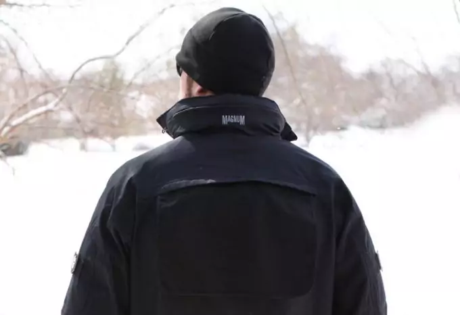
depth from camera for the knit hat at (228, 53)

190.9 cm

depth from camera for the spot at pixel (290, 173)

189.4 cm

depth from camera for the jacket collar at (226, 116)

187.7 cm

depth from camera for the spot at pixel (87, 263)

189.8 cm

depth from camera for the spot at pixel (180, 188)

184.7 cm

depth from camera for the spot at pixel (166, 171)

186.9 cm

